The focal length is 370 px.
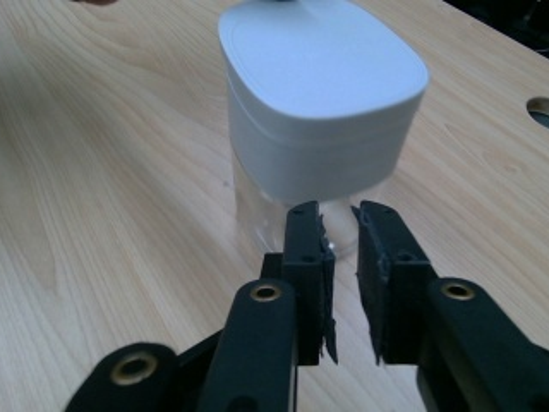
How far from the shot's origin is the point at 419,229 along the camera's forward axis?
0.782ft

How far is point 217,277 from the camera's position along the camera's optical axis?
0.704 ft

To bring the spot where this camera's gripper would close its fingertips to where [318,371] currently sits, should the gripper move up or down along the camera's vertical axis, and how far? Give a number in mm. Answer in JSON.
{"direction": "down", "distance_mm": 76}

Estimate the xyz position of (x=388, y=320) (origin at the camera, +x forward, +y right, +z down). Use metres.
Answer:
(0.076, 0.024, 0.024)

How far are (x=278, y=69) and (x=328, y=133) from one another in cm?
3.2

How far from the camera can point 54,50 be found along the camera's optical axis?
340mm

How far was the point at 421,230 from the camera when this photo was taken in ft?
0.780

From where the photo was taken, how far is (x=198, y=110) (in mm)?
299

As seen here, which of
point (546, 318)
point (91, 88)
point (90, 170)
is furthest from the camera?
point (91, 88)

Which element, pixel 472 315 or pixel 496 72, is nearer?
pixel 472 315

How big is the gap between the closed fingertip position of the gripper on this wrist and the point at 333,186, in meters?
0.044

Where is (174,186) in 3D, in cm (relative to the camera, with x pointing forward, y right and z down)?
(25.3, -6.5, -1.3)

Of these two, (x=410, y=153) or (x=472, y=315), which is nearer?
(x=472, y=315)

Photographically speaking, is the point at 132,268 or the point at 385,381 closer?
the point at 385,381

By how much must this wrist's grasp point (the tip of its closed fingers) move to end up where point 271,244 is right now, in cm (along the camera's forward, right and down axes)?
(11.6, -2.0, 1.7)

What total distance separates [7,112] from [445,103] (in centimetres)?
34.8

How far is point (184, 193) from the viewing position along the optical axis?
25.0 centimetres

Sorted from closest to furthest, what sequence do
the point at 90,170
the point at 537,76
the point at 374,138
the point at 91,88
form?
the point at 374,138, the point at 90,170, the point at 91,88, the point at 537,76

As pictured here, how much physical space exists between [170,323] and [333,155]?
125 mm

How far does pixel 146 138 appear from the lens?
10.99 inches

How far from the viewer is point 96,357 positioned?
0.187 m

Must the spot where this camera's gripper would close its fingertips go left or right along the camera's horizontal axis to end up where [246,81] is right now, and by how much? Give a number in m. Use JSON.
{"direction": "left", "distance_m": 0.029}

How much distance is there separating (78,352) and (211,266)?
0.075 meters

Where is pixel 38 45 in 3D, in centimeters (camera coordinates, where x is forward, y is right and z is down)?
(34.4, -20.5, -14.1)

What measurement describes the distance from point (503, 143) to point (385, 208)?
0.821 feet

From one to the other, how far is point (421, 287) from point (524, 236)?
0.213 m

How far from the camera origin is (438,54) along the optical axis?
0.363m
